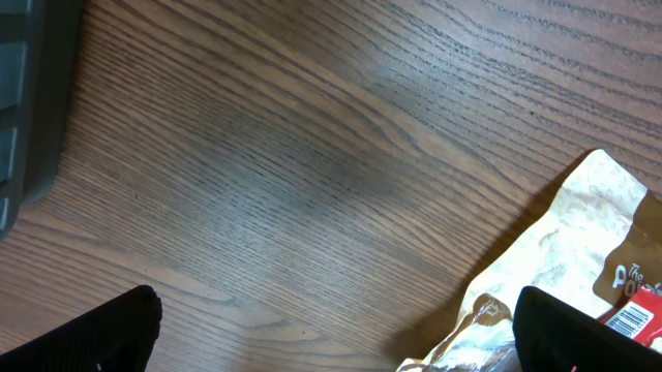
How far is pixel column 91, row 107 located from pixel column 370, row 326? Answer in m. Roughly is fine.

About 0.22 m, straight-line.

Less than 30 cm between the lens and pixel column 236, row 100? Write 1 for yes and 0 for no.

1

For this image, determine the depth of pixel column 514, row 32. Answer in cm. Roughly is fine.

16 cm, roughly.

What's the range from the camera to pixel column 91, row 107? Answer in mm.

Approximately 182 mm.

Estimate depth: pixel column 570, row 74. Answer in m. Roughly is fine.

0.17 m or so.

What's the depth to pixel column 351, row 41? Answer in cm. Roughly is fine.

Roughly 16 cm from the viewpoint.

